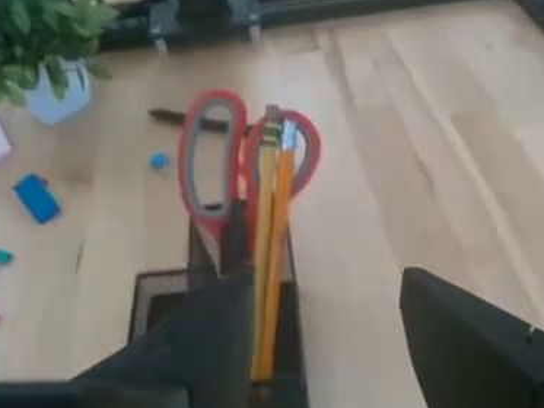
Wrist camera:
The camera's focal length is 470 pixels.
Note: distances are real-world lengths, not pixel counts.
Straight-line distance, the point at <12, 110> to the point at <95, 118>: 97 mm.
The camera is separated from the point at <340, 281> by 339 mm.
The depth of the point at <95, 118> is 485 mm.
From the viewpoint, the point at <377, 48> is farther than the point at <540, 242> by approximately 175 mm.
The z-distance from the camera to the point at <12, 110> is 505 mm.
